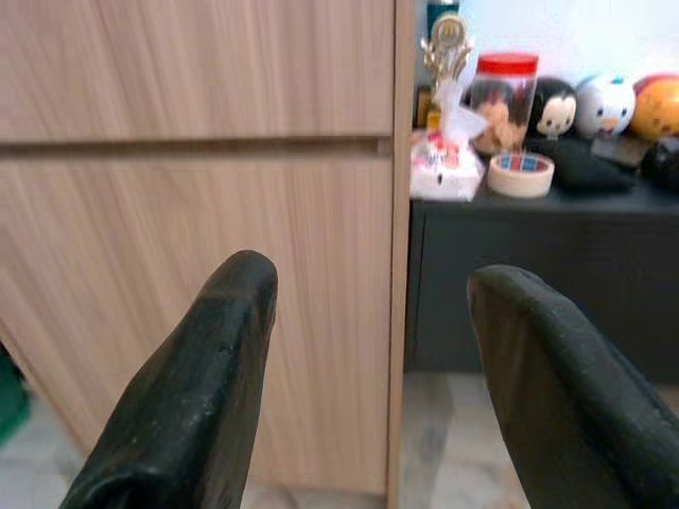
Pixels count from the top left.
Distance of pixel <193, 227> from the lens?
Answer:
About 469 mm.
Does pixel <436, 202> lie beyond 400 mm of the camera?
Answer:
Yes.
How big is the depth gap between pixel <364, 279> and pixel <111, 57>?
Answer:
About 104 mm.
Does pixel <254, 401> or pixel <46, 142> sit farther from the camera?
Answer:
Pixel <46, 142>.
distance camera pixel <123, 143>
Answer:
About 427 mm.
Distance, pixel <364, 279> to pixel <254, 401>?
Answer:
About 403 mm.
Tell me how far it is between pixel <436, 202> and pixel <111, 57>.
Answer:
About 424 mm.
